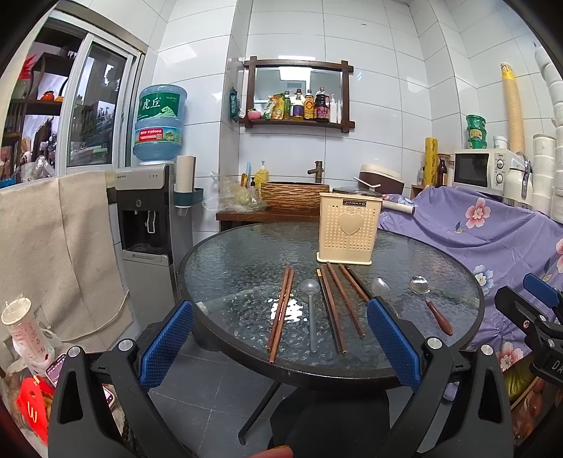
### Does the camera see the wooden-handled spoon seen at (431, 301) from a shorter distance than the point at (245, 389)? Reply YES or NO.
YES

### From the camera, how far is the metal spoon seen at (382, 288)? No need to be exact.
34 centimeters

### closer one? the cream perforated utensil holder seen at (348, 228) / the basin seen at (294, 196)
the cream perforated utensil holder

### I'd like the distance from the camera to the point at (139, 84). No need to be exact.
79 centimeters

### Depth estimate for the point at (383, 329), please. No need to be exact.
9 centimeters

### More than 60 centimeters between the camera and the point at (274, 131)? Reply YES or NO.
YES

